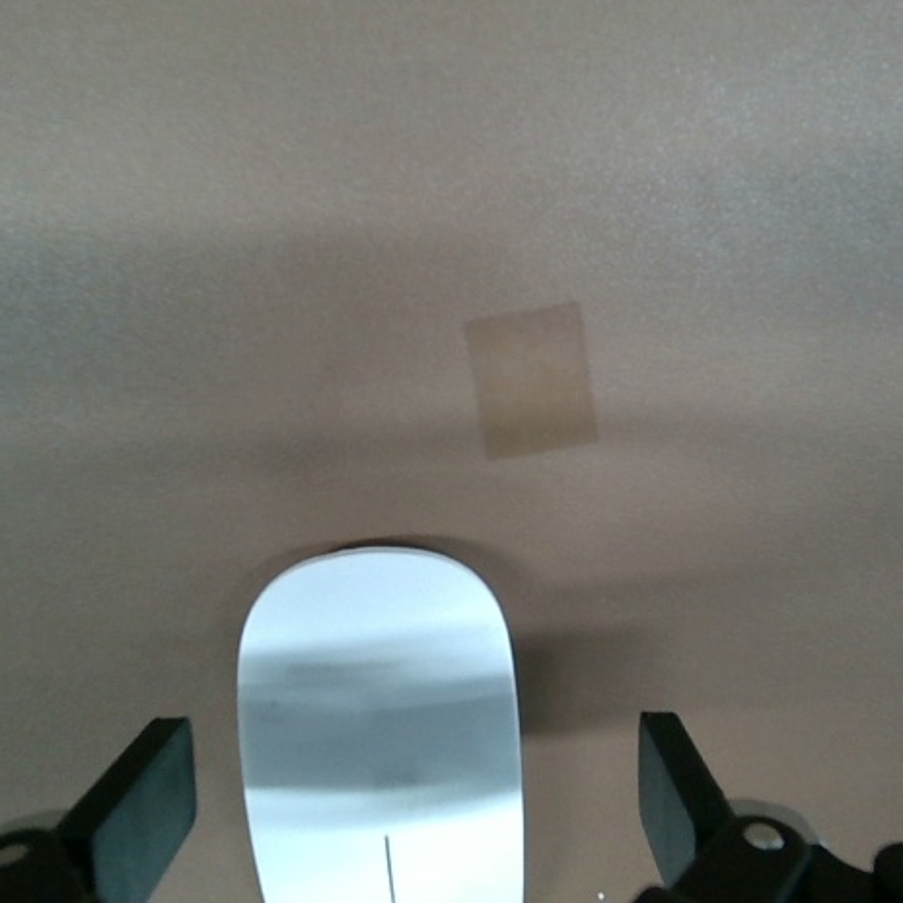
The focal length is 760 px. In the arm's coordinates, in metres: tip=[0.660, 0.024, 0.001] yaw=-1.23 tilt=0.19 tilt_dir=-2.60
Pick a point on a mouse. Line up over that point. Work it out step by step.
Mouse: at (382, 730)
Where the gripper would land: (419, 729)
Offset right in the picture ≈ -0.009 m
Offset up in the picture ≈ 0.000 m
Picture right, in the arm's axes = (cos(yaw), sin(yaw)) = (cos(-1.23), sin(-1.23)) = (0.334, -0.942)
Picture up, in the arm's axes = (-sin(yaw), cos(yaw)) = (0.942, 0.334)
Move = offset right × picture right + offset up × picture up = -0.009 × (0.334, -0.942) + 0.000 × (0.942, 0.334) = (-0.003, 0.008) m
New position = tip + move = (0.660, 0.024) + (-0.003, 0.008) = (0.657, 0.032) m
Distance to move = √((-0.003)² + 0.008²) = 0.009 m
Lined up before moving (within 0.02 m)? 0.009 < 0.02, so yes
